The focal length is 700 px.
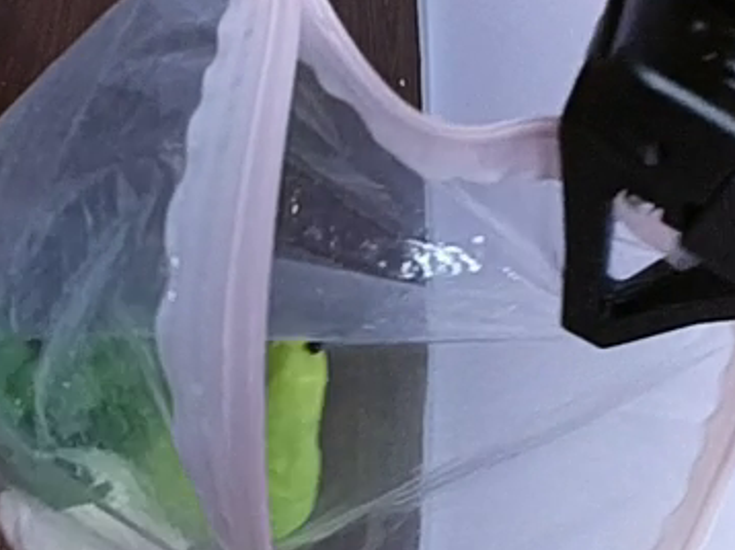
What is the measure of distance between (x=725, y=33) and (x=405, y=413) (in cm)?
57.0

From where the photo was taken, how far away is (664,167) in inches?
3.22

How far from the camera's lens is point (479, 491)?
2.069 feet

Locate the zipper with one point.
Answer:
[237, 304]

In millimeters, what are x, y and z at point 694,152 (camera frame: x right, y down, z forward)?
(40, -15, 78)

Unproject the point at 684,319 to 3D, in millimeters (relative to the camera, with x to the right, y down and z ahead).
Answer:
(72, 10, 146)

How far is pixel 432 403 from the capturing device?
2.191 ft

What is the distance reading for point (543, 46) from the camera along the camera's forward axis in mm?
655

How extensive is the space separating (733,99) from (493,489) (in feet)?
1.943

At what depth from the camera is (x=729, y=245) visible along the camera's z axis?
85mm

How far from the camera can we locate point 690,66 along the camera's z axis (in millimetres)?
78

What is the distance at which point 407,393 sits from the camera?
0.638 m

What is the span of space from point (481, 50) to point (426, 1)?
0.314 ft

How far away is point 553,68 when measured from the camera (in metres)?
0.644

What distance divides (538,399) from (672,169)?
557 mm
